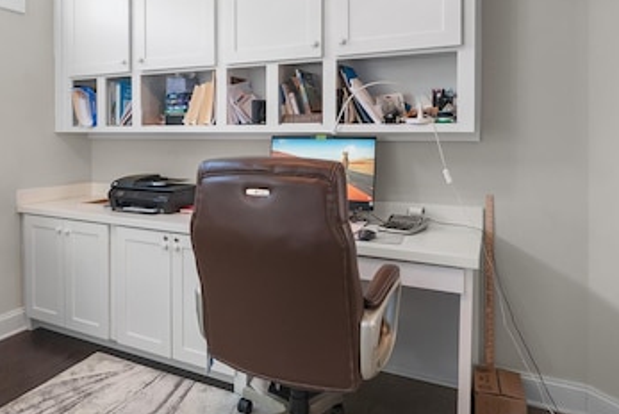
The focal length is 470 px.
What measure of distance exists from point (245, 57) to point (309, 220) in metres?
1.28

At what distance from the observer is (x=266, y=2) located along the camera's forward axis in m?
2.28

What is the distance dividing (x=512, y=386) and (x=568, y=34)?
1.55 meters

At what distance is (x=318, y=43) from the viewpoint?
7.31 ft

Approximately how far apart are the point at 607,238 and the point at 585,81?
0.67 metres

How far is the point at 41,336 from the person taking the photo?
109 inches

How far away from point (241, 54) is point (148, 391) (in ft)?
5.68

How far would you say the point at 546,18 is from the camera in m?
2.26

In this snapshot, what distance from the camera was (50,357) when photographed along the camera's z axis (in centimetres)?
251

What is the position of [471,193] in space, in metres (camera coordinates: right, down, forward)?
(0.74, -0.09, 2.48)

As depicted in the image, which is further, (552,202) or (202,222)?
(552,202)

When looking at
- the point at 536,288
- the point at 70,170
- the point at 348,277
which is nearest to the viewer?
the point at 348,277

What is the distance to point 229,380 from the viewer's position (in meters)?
2.45

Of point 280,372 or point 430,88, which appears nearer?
point 280,372

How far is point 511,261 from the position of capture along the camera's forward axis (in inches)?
98.1

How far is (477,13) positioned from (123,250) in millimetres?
2046

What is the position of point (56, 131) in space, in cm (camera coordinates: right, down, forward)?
(-172, -51, 289)

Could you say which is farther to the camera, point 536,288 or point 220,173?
point 536,288

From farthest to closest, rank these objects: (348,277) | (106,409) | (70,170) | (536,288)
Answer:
(70,170), (536,288), (106,409), (348,277)

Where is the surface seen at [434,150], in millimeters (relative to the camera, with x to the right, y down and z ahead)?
(584, -297, 2492)

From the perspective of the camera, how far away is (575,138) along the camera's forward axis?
2.31 metres

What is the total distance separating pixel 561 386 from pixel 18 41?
3399 mm

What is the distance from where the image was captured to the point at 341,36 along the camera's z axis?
7.22ft
